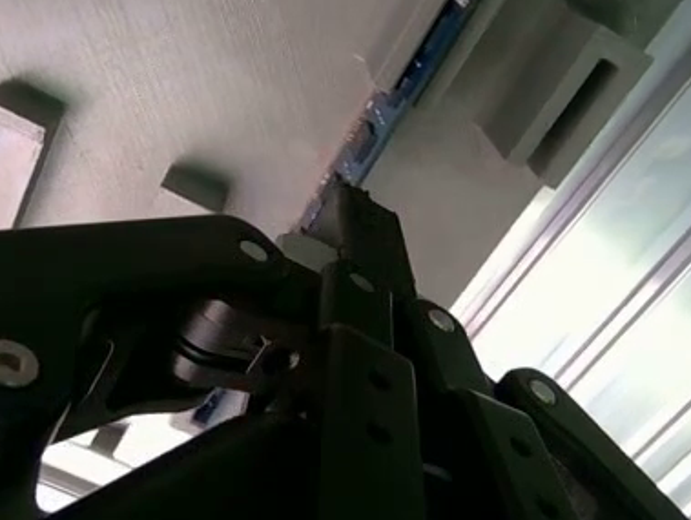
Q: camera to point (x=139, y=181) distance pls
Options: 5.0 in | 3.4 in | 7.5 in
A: 7.5 in
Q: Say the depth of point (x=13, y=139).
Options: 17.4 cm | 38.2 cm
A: 17.4 cm
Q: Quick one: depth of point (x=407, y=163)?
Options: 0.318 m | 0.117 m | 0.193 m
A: 0.193 m
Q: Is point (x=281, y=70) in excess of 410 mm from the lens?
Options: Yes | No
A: No
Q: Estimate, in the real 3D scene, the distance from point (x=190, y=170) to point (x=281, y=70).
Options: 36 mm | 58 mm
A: 36 mm
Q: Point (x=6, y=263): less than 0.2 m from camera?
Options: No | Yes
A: Yes
